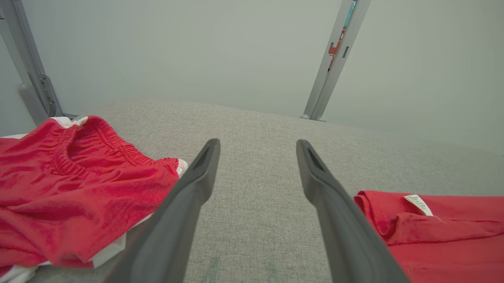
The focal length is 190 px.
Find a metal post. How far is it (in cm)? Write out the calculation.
Pixel: (338, 59)
Endpoints: (323, 54), (345, 62)
Size in pixels = sqrt((345 - 323)^2 + (62 - 54)^2) = 23 px
True size ≈ 8.0 cm
Distance = focal length * true size / size in pixels = 190 * 8.0 / 23 = 66.1 cm
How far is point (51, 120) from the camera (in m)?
0.230
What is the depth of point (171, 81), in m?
0.681
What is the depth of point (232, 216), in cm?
19.5
